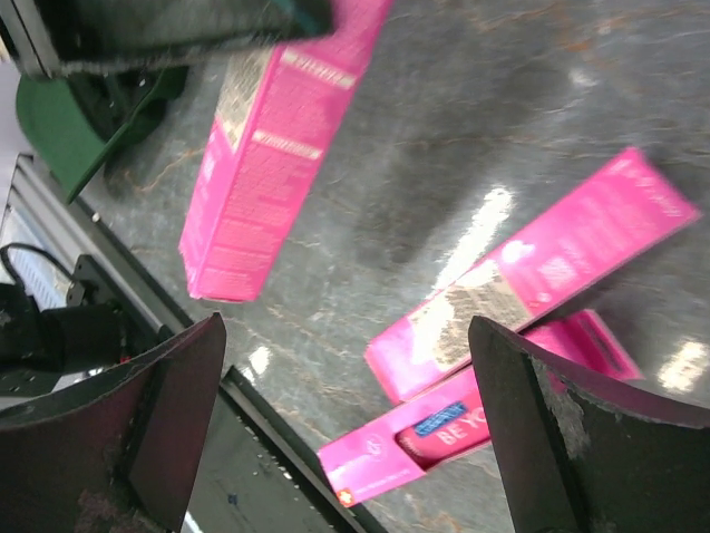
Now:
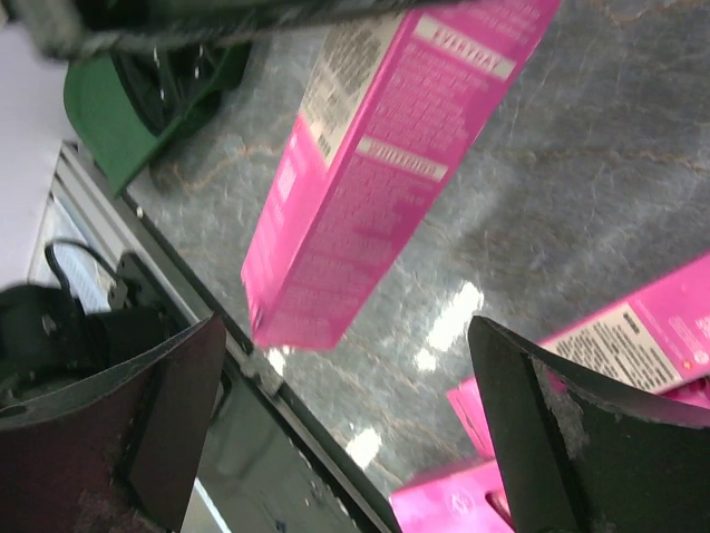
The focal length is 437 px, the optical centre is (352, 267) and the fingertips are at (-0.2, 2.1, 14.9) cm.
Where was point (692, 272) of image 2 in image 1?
[540, 230]
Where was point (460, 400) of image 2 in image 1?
[374, 360]
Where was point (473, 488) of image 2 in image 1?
[383, 432]
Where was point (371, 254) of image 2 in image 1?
[274, 218]
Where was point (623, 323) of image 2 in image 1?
[489, 276]
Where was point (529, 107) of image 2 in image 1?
[421, 103]
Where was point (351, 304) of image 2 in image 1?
[265, 261]
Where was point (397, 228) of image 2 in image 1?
[290, 196]
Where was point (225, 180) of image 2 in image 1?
[173, 181]
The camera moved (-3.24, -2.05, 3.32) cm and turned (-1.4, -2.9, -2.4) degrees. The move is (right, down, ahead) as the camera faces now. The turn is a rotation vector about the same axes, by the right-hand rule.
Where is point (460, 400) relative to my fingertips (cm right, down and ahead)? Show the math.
In image 1: (374, 360)
Lens distortion: small
With the camera's turn undone = (374, 360) rotated by (1.4, 2.9, 2.4) degrees = (392, 351)
Disparity in x = 392 - 460 = -68 px
Pixels from centre = 392 - 352 = 40 px
Depth = (focal length · move right - pixels from centre · move ahead) / disparity = (437 · (-3.24) - 40 · 3.32) / (-68) = (-1415.88 - 132.8) / (-68) = -1548.68 / (-68) = 22.8 cm
Right of the camera = (x - centre x) · depth / focal length = (460 - 352) · 22.8 / 437 = 5.6 cm
Down from the camera = (y - centre y) · depth / focal length = (400 - 267) · 22.8 / 437 = 6.9 cm
Offset = (right, down, depth) - fingertips = (5.6, 6.9, 22.8) - (-0.2, 2.1, 14.9) = (5.8, 4.8, 7.9) cm
Is that point where the fingertips would close? no
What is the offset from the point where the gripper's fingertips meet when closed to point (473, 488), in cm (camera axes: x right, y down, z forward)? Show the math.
In image 1: (383, 432)
Lens distortion: small
With the camera's turn undone = (383, 432) rotated by (1.4, 2.9, 2.4) degrees = (398, 422)
Disparity in x = 398 - 473 = -75 px
Pixels from centre = 398 - 352 = 46 px
Depth = (focal length · move right - pixels from centre · move ahead) / disparity = (437 · (-3.24) - 46 · 3.32) / (-75) = (-1415.88 - 152.72) / (-75) = -1568.6 / (-75) = 20.9 cm
Right of the camera = (x - centre x) · depth / focal length = (473 - 352) · 20.9 / 437 = 5.8 cm
Down from the camera = (y - centre y) · depth / focal length = (488 - 267) · 20.9 / 437 = 10.6 cm
Offset = (right, down, depth) - fingertips = (5.8, 10.6, 20.9) - (-0.2, 2.1, 14.9) = (6.0, 8.5, 6.0) cm
Is that point where the fingertips would close? no
